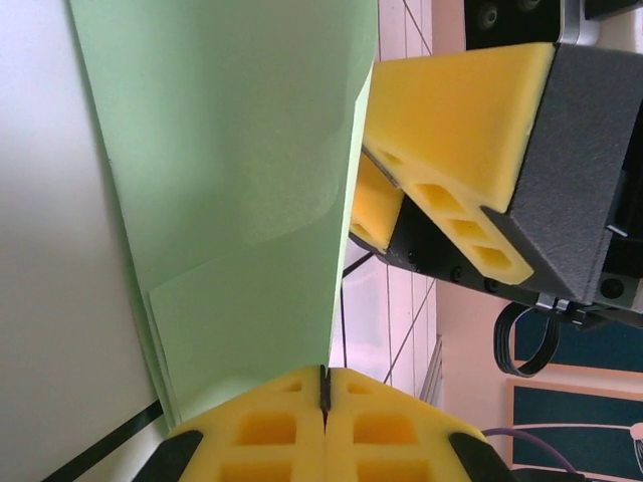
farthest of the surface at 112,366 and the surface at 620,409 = the surface at 620,409
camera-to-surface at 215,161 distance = 3.1 inches
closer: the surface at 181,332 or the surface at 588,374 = the surface at 181,332
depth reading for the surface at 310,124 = 3.0 inches
